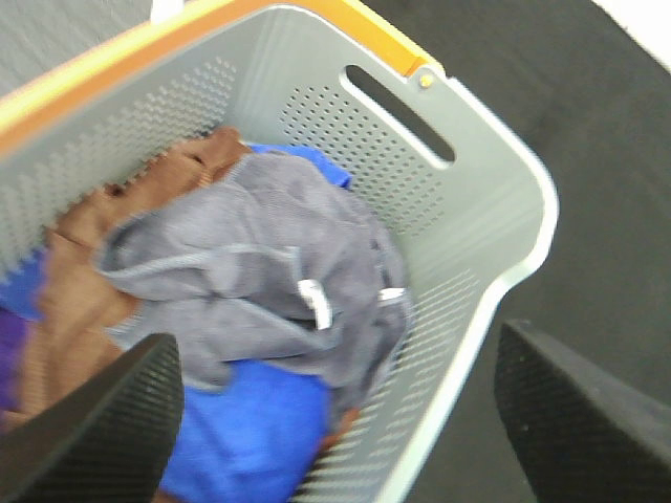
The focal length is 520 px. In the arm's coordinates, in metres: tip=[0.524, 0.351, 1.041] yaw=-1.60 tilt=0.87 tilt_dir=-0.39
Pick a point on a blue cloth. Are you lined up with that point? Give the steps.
Blue cloth: pixel (333, 173)
Where the gripper would land, going straight down: (158, 436)
Gap right in the image ≈ 0.115 m
Gap up in the image ≈ 0.224 m
Image right, in the arm's axes = (cos(yaw), sin(yaw)) = (cos(-1.60), sin(-1.60)) = (-0.029, -1.000)
Image up, in the arm's axes = (-sin(yaw), cos(yaw)) = (1.000, -0.029)
Move = gap right × image right + gap up × image up = 0.115 × (-0.029, -1.000) + 0.224 × (1.000, -0.029) = (0.221, -0.121) m
New position = tip + move = (0.524, 0.351) + (0.221, -0.121) = (0.745, 0.230) m
Length of the move = √(0.221² + (-0.121)²) = 0.252 m
Lined up (within 0.02 m)? 0.252 ≥ 0.02, so no
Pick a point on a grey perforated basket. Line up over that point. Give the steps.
Grey perforated basket: pixel (472, 219)
Where the gripper would land, going straight down: (158, 436)
Gap right in the image ≈ 0.207 m
Gap up in the image ≈ 0.163 m
Image right, in the arm's axes = (cos(yaw), sin(yaw)) = (cos(-1.60), sin(-1.60)) = (-0.029, -1.000)
Image up, in the arm's axes = (-sin(yaw), cos(yaw)) = (1.000, -0.029)
Move = gap right × image right + gap up × image up = 0.207 × (-0.029, -1.000) + 0.163 × (1.000, -0.029) = (0.157, -0.212) m
New position = tip + move = (0.524, 0.351) + (0.157, -0.212) = (0.681, 0.139) m
Length of the move = √(0.157² + (-0.212)²) = 0.264 m
Lined up before moving (within 0.02 m)? 0.264 ≥ 0.02, so no
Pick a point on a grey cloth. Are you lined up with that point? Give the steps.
Grey cloth: pixel (215, 262)
Where the gripper would land, going straight down: (158, 436)
Gap right in the image ≈ 0.006 m
Gap up in the image ≈ 0.096 m
Image right, in the arm's axes = (cos(yaw), sin(yaw)) = (cos(-1.60), sin(-1.60)) = (-0.029, -1.000)
Image up, in the arm's axes = (-sin(yaw), cos(yaw)) = (1.000, -0.029)
Move = gap right × image right + gap up × image up = 0.006 × (-0.029, -1.000) + 0.096 × (1.000, -0.029) = (0.096, -0.009) m
New position = tip + move = (0.524, 0.351) + (0.096, -0.009) = (0.620, 0.342) m
Length of the move = √(0.096² + (-0.009)²) = 0.096 m
Lined up (within 0.02 m)? 0.096 ≥ 0.02, so no
